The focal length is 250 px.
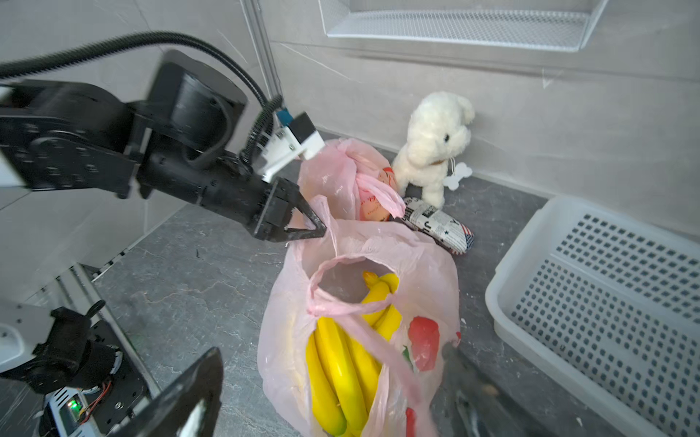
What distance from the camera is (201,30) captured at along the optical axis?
64.0 cm

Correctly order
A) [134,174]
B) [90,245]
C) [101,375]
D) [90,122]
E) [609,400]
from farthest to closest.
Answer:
1. [90,245]
2. [101,375]
3. [609,400]
4. [134,174]
5. [90,122]

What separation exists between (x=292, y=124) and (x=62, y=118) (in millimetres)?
187

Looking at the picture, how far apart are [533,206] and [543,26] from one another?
31.1 cm

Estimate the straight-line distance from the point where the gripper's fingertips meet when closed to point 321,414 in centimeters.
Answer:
17.0

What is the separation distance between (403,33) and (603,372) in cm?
57.2

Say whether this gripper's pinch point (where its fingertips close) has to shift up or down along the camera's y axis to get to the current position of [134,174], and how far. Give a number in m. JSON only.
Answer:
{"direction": "up", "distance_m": 0.085}

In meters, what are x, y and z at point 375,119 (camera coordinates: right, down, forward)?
(0.110, -0.269, 0.711)

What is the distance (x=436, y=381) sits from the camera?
0.250 metres

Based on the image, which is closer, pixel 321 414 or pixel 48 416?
pixel 321 414

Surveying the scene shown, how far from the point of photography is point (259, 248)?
55.1 cm

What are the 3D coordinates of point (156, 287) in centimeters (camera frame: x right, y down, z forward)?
(-38.6, 13.8, 52.3)

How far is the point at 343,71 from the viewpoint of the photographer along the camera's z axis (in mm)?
678

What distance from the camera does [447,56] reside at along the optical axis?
1.683 feet

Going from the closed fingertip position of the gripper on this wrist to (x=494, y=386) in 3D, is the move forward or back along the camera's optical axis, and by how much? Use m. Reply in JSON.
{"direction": "back", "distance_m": 0.025}

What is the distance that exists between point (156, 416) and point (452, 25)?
22.01 inches

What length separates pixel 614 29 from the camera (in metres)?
0.366

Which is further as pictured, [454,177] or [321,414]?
[454,177]

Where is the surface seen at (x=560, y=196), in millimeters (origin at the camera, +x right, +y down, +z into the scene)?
(362, -33, 397)

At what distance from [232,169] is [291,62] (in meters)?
0.662

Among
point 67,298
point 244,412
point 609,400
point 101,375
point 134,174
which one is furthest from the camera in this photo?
point 67,298

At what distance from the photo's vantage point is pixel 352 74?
2.187 ft

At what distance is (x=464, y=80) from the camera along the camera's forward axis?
52.0cm

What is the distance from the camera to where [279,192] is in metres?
0.256

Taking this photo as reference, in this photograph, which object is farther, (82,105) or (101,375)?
(101,375)

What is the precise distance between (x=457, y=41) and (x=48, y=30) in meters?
0.722

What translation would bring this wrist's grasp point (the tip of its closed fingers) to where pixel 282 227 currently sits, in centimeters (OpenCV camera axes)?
(-6.3, -4.1, 18.5)
